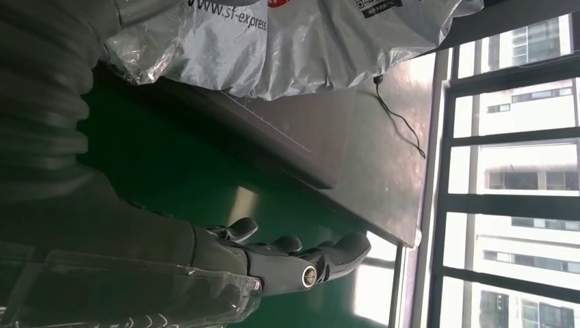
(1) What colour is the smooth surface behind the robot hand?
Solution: Dark green
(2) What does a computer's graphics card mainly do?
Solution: A graphics card mainly processes and produces the images shown on a screen.
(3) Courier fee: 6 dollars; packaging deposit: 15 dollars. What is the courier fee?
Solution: The courier fee is 6 dollars.
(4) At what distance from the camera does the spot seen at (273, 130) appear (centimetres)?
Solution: 26.0 cm
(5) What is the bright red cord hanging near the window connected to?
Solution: The thin cord near the window is black, not red, and one end of it reaches the plastic bag.
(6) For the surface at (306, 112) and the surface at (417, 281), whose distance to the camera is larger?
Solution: the surface at (417, 281)
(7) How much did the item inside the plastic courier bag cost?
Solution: The photo can't tell me what the item in the bag cost.
